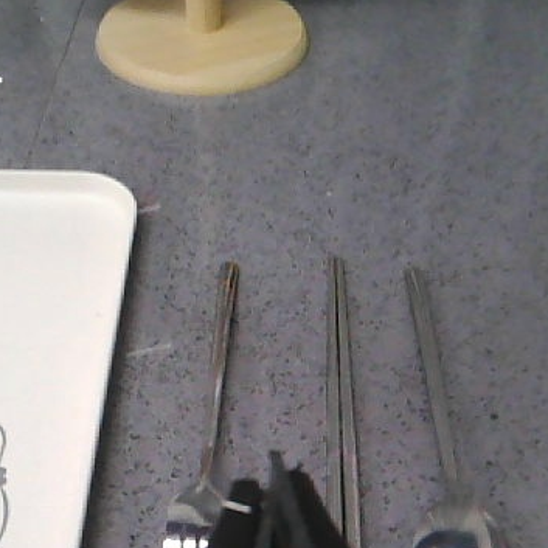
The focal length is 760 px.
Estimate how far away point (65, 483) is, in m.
0.301
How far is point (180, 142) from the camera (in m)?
0.468
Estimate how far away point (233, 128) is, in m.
0.479
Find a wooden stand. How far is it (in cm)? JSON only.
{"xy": [207, 34], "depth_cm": 54.2}
